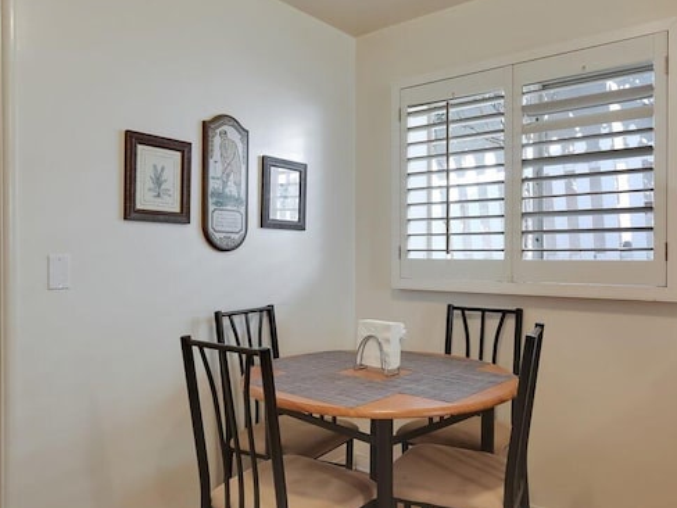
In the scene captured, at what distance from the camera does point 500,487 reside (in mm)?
1676

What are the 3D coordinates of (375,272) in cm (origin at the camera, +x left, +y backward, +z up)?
(-22, -316, -11)

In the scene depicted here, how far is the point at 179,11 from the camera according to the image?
7.67 ft

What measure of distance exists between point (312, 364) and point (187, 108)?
1.21 meters

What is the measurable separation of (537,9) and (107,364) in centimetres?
244

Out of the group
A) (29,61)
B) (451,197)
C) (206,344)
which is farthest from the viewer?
(451,197)

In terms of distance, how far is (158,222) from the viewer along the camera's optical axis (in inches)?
88.2

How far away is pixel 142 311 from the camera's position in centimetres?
219

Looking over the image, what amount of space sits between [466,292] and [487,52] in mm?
1207

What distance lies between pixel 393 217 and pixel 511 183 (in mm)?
709

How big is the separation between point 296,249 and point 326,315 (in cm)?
44

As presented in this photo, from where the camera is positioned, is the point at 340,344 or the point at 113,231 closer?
the point at 113,231

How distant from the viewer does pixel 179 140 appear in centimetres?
231

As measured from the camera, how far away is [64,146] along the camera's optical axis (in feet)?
6.44

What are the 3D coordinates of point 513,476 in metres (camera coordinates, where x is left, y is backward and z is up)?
(-0.53, -1.59, -0.67)

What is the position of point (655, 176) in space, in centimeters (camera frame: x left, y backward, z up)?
(-129, -217, 31)

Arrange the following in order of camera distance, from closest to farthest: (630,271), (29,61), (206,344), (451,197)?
(206,344) → (29,61) → (630,271) → (451,197)

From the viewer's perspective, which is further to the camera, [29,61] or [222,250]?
[222,250]

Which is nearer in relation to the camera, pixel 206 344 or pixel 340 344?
pixel 206 344

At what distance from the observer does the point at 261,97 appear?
270 centimetres

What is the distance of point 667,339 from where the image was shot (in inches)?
85.1

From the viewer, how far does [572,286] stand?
236 cm

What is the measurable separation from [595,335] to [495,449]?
2.33ft
